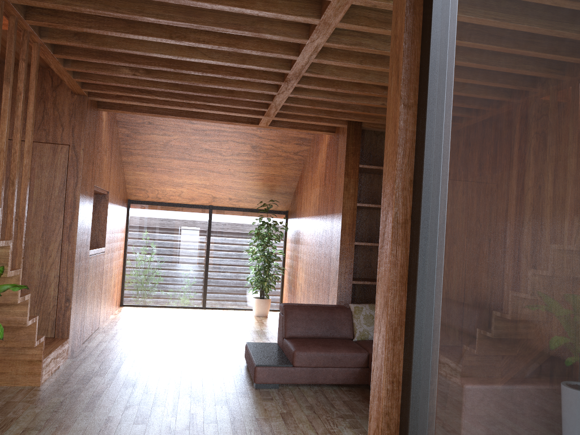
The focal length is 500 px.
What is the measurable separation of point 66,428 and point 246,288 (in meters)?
4.82

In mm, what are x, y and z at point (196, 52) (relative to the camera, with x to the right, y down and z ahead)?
(-660, -1092, 3266)

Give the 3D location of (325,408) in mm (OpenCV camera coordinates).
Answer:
(189, 1309, 3492)

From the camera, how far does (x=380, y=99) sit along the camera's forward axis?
4.10 m

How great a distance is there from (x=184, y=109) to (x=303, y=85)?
58.1 inches

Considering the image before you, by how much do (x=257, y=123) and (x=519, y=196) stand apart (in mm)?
4347

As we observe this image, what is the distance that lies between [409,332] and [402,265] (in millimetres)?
186

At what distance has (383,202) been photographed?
1508 millimetres

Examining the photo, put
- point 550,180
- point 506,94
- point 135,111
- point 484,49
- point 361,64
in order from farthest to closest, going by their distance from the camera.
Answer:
point 135,111 → point 361,64 → point 484,49 → point 506,94 → point 550,180

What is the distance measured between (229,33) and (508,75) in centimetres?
207

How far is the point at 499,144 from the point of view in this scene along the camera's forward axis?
108cm

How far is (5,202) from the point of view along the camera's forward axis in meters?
4.26

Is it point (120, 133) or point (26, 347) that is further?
point (120, 133)

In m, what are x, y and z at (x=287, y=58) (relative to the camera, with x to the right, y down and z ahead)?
(-0.07, -1.02, 3.15)

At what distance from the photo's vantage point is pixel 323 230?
5515 millimetres

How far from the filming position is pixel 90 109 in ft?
15.0

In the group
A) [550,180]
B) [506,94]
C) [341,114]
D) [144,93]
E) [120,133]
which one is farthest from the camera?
[120,133]

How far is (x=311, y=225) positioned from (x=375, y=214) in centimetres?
100

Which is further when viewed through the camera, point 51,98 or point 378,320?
point 51,98

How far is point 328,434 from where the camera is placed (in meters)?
3.04

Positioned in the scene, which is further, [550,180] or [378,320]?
[378,320]

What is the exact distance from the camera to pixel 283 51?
3.09 metres

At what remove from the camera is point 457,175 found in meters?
1.25
